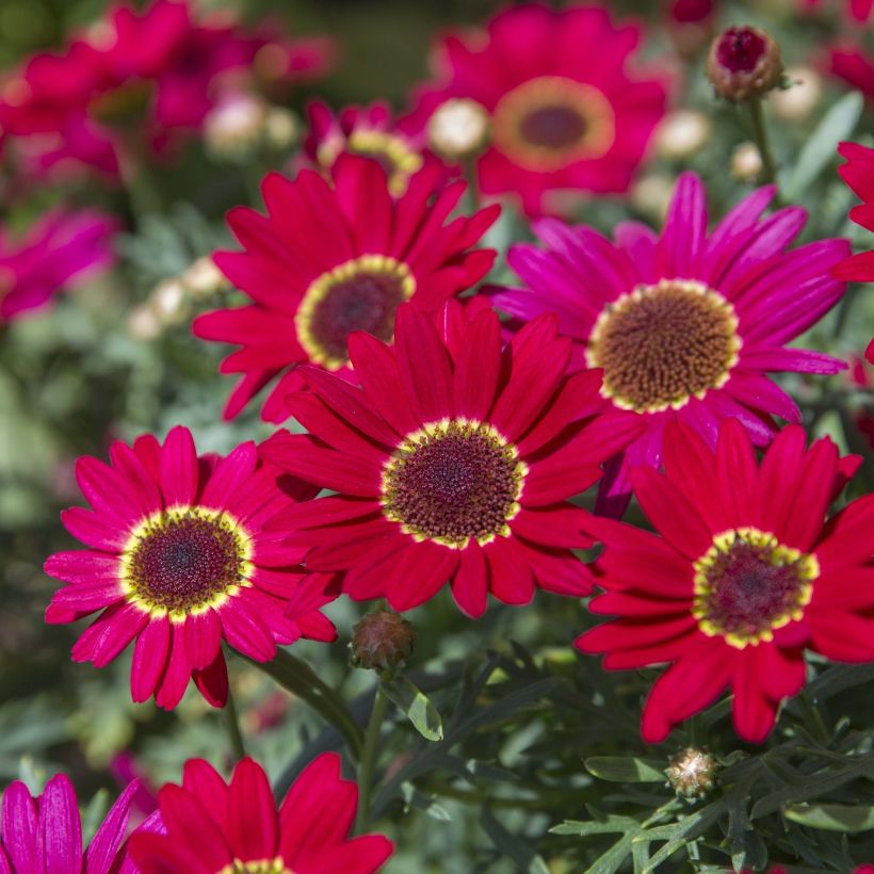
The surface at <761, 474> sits 24.0 cm from the camera.
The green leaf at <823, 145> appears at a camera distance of 31.6 cm.
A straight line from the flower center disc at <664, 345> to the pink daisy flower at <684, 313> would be 0.6 cm long.
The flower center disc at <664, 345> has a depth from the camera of 27.0 cm.
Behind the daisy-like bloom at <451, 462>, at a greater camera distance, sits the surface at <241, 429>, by 9.0 cm.
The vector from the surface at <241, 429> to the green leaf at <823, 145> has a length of 11.6 cm.
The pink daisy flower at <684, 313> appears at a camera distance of 27.1 cm.
